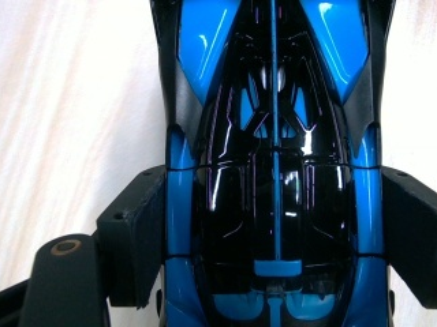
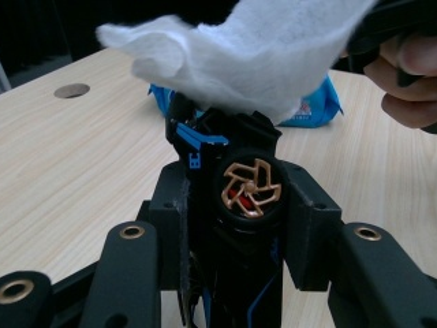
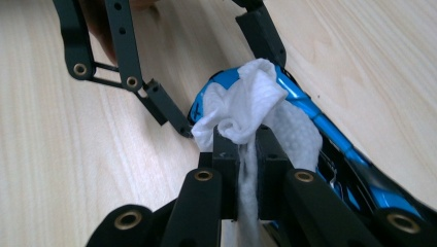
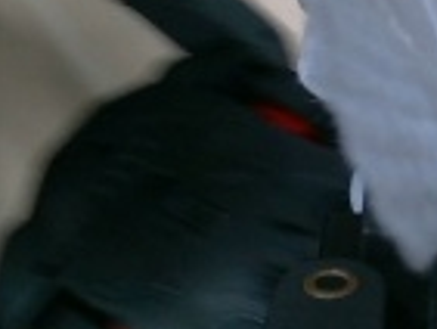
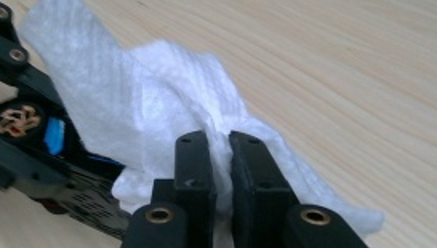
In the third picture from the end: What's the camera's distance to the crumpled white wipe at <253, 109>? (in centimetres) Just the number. 8
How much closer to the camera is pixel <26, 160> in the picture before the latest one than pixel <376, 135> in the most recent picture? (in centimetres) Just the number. 6
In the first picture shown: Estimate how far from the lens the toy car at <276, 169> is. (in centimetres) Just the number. 7
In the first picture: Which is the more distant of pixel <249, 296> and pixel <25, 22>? pixel <25, 22>
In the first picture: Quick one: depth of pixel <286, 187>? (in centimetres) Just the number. 7
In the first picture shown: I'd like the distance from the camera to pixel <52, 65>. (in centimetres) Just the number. 15
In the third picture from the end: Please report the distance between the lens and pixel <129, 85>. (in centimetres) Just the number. 11
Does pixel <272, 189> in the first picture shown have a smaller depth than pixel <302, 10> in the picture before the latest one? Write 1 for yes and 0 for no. 1
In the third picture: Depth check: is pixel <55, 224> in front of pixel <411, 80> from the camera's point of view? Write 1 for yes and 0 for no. 1
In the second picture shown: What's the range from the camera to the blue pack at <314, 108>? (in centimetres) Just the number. 34
